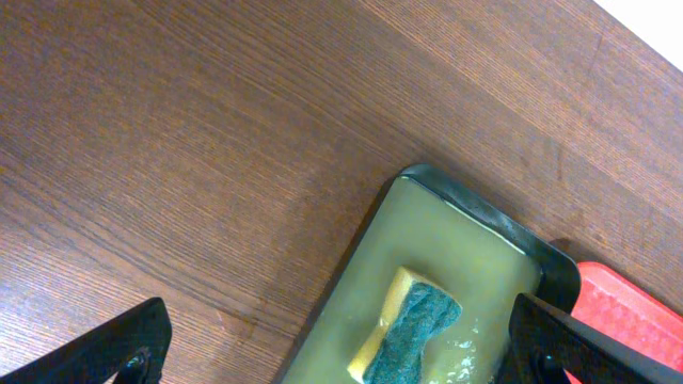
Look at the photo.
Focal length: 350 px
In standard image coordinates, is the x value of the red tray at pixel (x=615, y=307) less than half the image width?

No.

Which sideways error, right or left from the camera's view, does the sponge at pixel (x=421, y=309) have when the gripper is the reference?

Right.

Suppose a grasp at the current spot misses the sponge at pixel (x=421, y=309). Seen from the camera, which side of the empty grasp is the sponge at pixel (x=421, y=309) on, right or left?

Right.

